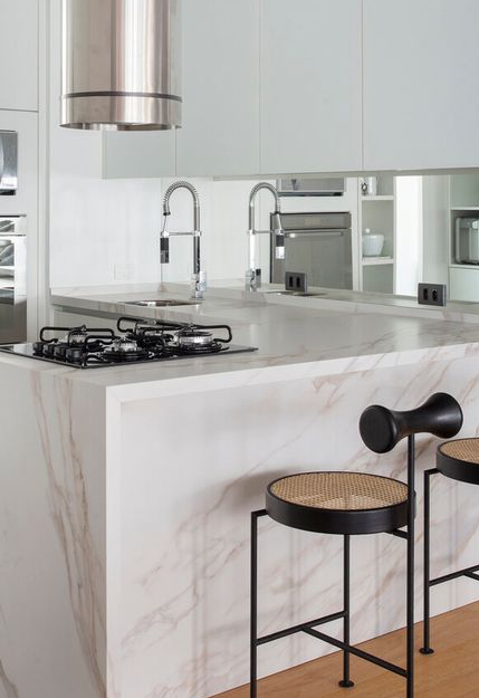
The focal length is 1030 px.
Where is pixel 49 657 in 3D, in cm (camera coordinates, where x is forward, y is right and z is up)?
(266, -48, -77)

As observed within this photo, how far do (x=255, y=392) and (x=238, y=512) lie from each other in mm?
336

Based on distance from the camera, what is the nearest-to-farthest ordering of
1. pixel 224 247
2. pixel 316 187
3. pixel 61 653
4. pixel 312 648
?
pixel 61 653 → pixel 312 648 → pixel 316 187 → pixel 224 247

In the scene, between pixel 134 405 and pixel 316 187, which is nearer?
pixel 134 405

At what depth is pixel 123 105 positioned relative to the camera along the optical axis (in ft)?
9.25

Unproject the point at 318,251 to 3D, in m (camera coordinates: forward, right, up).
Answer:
(4.22, 0.33, 0.40)

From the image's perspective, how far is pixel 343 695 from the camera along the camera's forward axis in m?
2.93

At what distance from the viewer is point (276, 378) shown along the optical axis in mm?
2666

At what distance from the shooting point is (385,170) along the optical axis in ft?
11.8

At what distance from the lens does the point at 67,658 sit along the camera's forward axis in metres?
2.59

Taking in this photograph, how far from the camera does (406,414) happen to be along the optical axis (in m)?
2.45

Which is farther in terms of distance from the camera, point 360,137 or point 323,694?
point 360,137

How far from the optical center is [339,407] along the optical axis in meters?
3.14

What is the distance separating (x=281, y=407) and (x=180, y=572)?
542 mm

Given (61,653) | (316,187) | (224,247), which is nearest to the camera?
(61,653)

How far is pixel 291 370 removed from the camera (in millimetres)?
2690

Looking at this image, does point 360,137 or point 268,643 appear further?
point 360,137

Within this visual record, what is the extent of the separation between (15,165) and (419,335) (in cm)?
235

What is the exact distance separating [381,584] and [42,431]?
1.27 meters

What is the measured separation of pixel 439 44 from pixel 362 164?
1.72ft

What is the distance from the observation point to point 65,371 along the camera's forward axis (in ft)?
8.48

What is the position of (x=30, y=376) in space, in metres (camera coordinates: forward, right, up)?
(2.64, -0.54, -0.07)

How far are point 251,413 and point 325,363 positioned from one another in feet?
0.98
